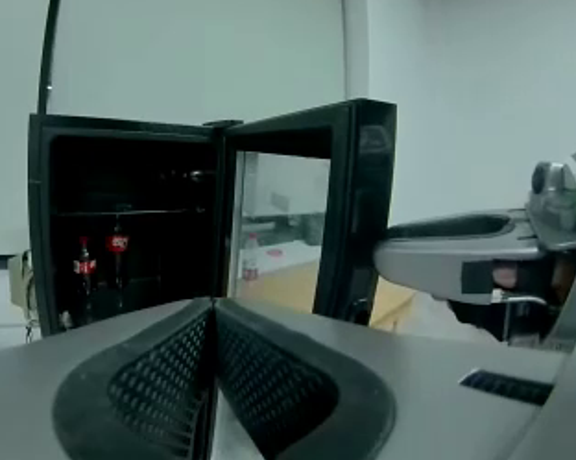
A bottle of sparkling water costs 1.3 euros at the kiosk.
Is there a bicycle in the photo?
No, there isn't.

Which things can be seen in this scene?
Mini fridge, bottles, shelf, robot gripper, table, wall

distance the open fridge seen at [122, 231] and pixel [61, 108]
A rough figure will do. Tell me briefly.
About 0.68 metres.

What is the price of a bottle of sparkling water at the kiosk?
A bottle of sparkling water costs 1.3 euros.

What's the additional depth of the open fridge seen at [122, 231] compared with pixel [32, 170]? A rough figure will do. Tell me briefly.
0.34 metres more distance.

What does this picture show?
A robot's gripper camera looks toward a small black appliance with its door open, with bottles inside and a grey robotic arm part on the right.

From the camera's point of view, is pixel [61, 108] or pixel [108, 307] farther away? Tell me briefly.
I think pixel [61, 108].

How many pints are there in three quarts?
There are six pints in three quarts.

